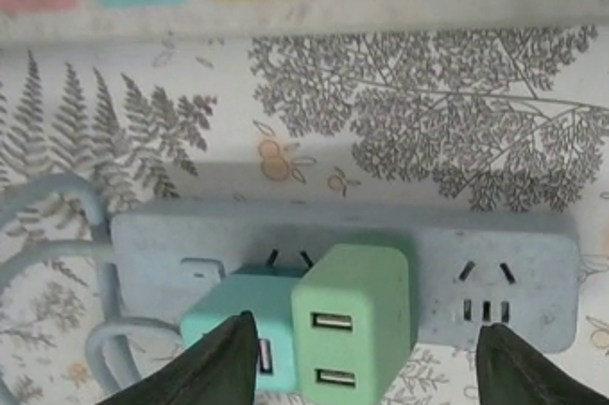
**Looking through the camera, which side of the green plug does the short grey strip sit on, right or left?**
right

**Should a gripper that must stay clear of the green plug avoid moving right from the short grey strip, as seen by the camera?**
no

